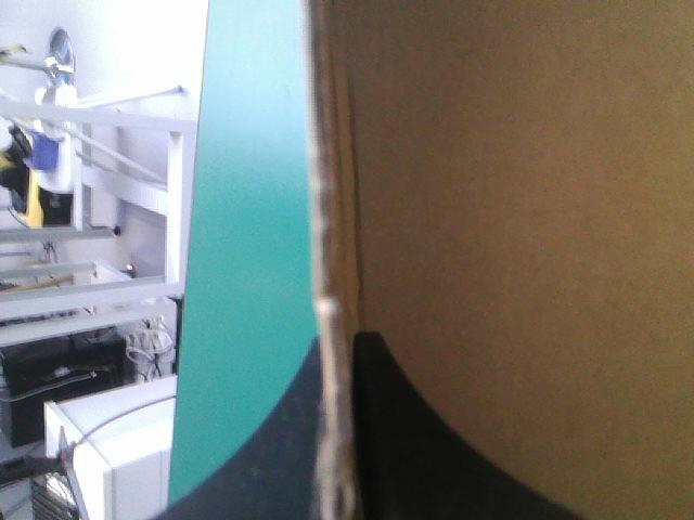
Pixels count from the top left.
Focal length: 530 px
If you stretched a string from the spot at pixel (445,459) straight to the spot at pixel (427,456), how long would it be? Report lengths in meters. 0.002m
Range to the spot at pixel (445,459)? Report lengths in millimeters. The camera is 70mm from the spot at pixel (445,459).
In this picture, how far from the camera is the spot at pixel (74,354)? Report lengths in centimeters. Estimated at 248.8cm.
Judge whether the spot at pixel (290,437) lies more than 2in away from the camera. Yes
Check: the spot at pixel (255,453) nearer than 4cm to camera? No
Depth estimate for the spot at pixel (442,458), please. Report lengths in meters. Approximately 0.071m.
